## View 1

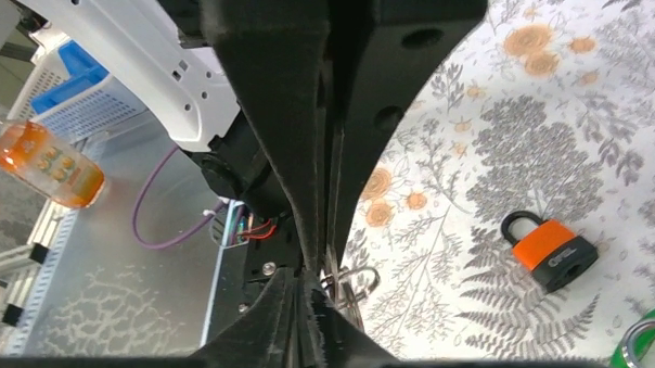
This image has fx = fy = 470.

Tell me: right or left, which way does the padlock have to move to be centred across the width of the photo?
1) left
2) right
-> 1) left
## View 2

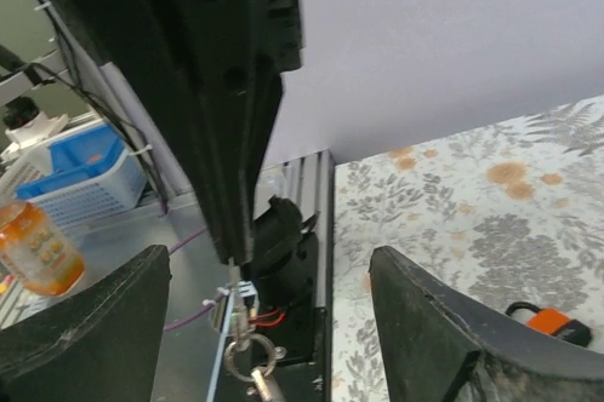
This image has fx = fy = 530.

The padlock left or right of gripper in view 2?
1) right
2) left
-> 1) right
